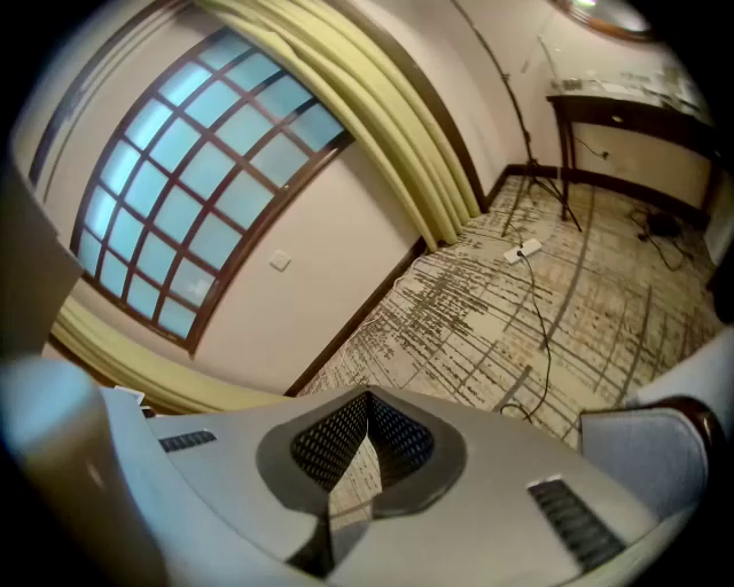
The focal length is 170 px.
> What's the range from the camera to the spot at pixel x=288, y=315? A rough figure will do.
109 cm
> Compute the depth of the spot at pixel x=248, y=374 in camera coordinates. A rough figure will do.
112 cm
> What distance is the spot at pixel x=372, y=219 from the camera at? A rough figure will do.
106 cm
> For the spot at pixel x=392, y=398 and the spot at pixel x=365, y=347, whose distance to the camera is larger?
the spot at pixel x=365, y=347
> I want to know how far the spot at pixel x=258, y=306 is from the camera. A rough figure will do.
98 cm
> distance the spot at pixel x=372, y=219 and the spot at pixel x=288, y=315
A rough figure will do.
84 cm
